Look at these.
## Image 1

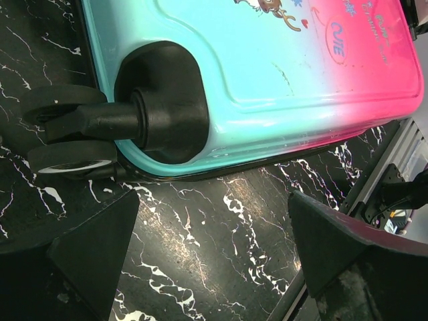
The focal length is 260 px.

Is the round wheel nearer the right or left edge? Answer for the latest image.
left
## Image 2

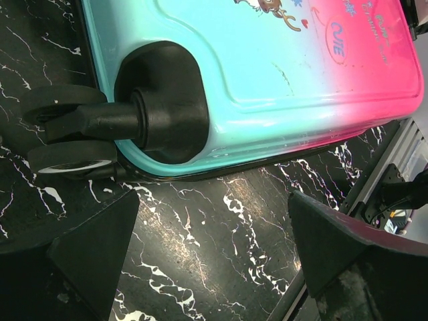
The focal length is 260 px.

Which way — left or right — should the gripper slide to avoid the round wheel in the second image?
right
